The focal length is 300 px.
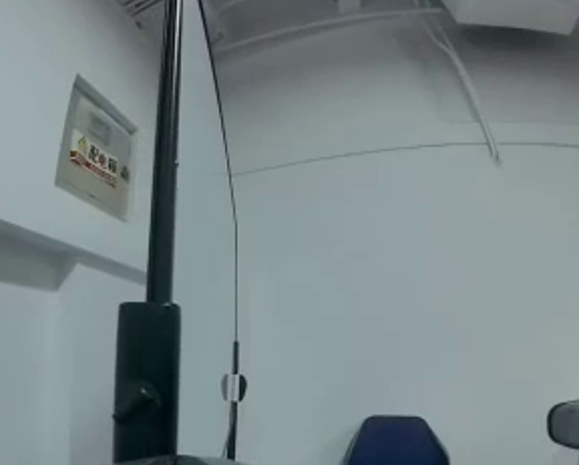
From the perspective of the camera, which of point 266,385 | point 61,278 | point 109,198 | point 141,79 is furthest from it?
point 141,79

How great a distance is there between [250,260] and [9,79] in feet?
4.602

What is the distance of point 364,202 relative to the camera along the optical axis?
1755 mm

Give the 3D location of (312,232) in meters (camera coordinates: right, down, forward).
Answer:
(0.126, -0.001, 1.735)

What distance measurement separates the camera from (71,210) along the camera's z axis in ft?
3.099

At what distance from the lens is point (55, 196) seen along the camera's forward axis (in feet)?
2.870

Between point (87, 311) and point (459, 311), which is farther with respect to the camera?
point (459, 311)

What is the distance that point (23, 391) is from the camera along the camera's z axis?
657mm

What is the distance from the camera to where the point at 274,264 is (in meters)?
1.702

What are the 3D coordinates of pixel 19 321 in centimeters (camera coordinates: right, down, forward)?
(-90.1, 26.1, 72.4)

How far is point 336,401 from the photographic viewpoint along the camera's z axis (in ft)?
4.682

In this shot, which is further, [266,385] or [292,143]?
[292,143]

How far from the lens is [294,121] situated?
1.978 meters

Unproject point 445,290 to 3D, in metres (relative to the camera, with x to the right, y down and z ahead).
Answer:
(0.796, 0.257, 1.558)

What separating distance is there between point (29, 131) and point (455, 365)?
6.750ft

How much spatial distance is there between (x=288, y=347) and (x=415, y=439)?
2.492ft

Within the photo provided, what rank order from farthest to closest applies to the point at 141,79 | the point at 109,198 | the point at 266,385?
the point at 141,79 > the point at 266,385 > the point at 109,198

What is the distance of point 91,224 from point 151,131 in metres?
0.866

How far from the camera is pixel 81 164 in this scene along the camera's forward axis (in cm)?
108.1

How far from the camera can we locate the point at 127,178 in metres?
1.402

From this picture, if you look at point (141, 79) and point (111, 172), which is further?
point (141, 79)

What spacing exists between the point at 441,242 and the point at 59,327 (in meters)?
1.835

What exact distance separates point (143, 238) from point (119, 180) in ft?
1.041
